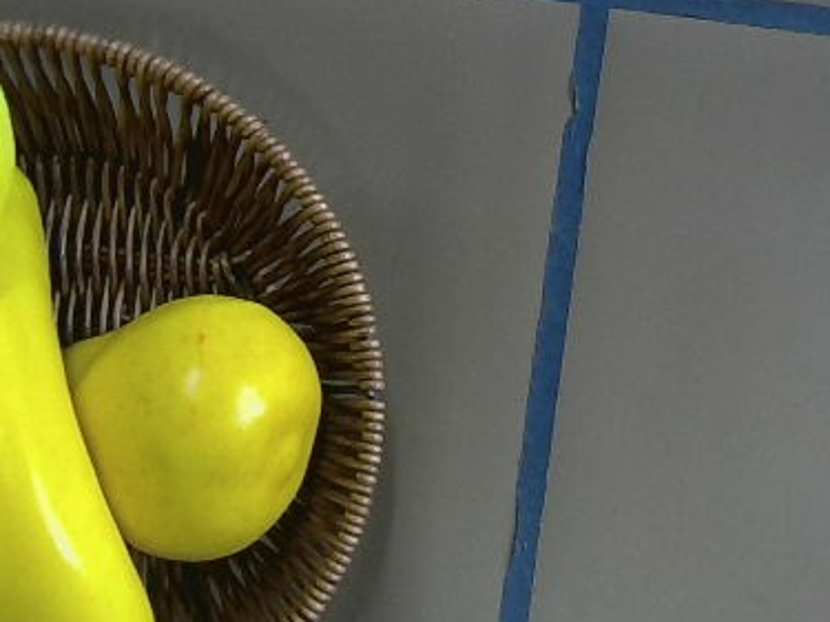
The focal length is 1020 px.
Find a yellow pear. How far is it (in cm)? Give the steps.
Location: (193, 423)
Edges: (165, 304), (249, 544)
Size in pixels = sqrt((249 - 165)^2 + (544 - 304)^2) = 254 px
Actual size: about 7.3 cm
Depth = focal length * actual size / size in pixels = 1020 * 7.3 / 254 = 29.3 cm
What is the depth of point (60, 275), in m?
0.347
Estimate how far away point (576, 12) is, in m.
0.358
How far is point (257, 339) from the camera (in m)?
0.296
